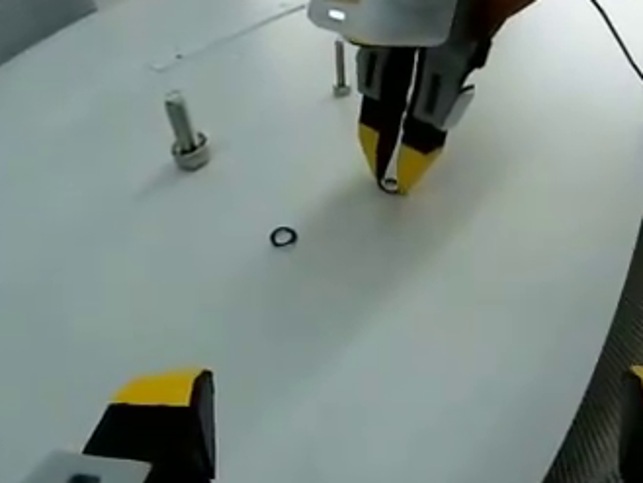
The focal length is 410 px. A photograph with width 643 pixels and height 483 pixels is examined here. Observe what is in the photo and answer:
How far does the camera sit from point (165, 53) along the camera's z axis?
547 millimetres

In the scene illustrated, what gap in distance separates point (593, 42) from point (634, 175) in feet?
1.138

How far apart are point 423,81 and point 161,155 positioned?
0.848ft

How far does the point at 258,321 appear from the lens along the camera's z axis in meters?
0.247

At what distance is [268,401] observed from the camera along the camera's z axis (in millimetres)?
214

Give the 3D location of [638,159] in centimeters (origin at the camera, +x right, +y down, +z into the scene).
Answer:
(29.6, -7.3, 30.1)

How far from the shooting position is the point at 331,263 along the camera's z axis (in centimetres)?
27.0

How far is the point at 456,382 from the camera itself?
20.6 centimetres

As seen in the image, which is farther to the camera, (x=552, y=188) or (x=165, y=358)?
(x=552, y=188)

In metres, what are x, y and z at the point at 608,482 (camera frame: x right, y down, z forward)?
(0.133, 0.128, 0.145)

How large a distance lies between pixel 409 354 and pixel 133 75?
52.1 centimetres

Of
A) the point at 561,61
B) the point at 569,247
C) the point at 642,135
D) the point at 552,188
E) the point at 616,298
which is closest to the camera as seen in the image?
the point at 616,298

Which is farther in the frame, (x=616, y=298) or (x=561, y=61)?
(x=561, y=61)

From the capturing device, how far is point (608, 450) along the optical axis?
159 millimetres

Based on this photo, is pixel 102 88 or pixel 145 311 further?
pixel 102 88

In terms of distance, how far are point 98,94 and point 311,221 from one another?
404 mm

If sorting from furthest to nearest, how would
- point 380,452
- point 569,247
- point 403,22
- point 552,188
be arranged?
point 552,188 → point 569,247 → point 380,452 → point 403,22

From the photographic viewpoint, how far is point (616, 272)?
0.230 metres

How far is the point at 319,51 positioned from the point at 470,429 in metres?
0.456

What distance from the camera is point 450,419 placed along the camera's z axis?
0.637ft

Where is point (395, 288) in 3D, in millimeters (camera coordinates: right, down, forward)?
(45, 29, 251)

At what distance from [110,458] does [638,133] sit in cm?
47.8

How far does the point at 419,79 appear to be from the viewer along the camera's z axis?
23.3 cm
